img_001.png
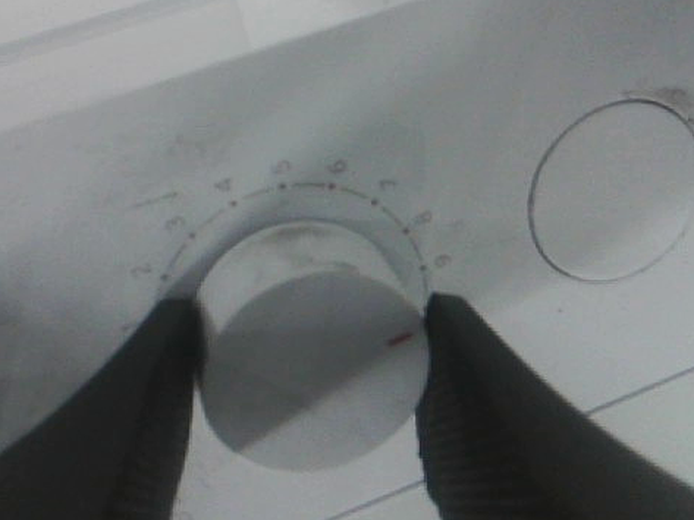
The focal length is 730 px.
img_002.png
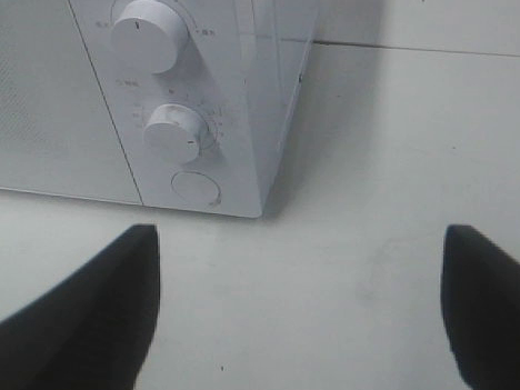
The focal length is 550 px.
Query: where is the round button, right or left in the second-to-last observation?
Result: Right
